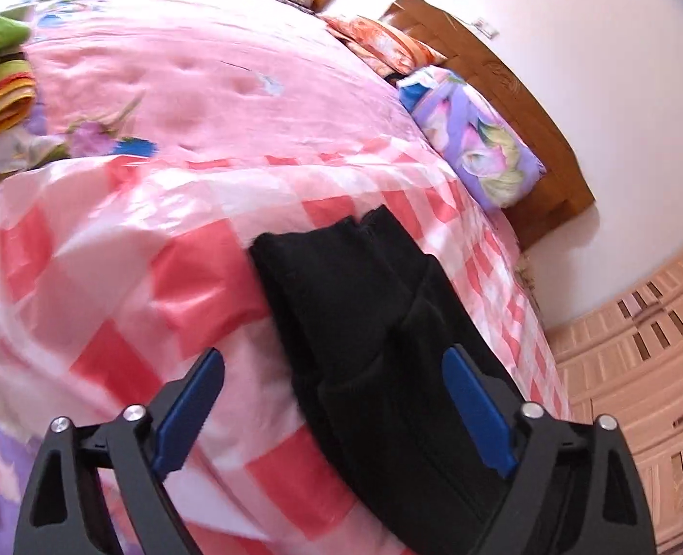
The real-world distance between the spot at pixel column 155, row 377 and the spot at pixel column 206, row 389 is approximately 5 cm.
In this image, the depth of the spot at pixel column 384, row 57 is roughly 112 cm.
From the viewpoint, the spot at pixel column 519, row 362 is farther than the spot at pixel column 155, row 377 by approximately 25 cm.
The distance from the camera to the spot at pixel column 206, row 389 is 9 cm.
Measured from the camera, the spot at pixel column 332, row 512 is 12 cm away.
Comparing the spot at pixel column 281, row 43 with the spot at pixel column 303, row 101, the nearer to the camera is the spot at pixel column 303, row 101.
